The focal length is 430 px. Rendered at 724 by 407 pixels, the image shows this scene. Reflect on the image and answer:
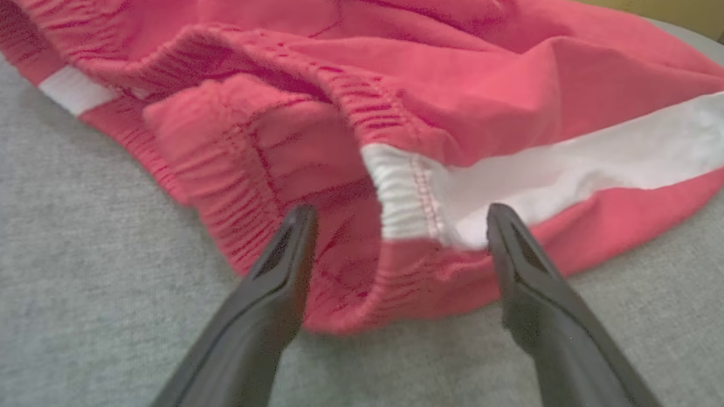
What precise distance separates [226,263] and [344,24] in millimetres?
103

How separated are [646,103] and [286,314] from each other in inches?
7.24

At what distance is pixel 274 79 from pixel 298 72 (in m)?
0.010

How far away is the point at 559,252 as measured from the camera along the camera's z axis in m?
0.137

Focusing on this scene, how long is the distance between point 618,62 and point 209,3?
0.521 feet

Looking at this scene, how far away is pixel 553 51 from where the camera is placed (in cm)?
15.1

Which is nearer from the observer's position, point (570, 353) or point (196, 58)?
point (570, 353)

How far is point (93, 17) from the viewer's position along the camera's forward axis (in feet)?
0.415

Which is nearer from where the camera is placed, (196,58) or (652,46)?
(196,58)

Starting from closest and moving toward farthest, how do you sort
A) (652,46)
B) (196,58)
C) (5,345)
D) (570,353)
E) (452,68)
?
(570,353) → (5,345) → (196,58) → (452,68) → (652,46)

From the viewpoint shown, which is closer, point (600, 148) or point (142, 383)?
point (142, 383)

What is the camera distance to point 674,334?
0.428ft

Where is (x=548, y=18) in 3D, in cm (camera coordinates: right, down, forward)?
(8.3, -8.3, 18.1)

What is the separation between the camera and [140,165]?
133 millimetres

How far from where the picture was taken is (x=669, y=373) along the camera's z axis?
12.1 centimetres

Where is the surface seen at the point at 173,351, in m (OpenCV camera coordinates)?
(-0.042, 0.033, 0.101)

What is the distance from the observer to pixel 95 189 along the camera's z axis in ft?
0.408

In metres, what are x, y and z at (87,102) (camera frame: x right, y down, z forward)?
(-0.085, -0.032, 0.137)

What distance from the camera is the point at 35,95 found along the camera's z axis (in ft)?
0.478

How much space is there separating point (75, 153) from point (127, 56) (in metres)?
0.033

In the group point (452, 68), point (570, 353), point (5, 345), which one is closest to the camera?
point (570, 353)

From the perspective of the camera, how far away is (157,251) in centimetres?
11.6

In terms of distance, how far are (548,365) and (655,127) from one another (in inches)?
6.37
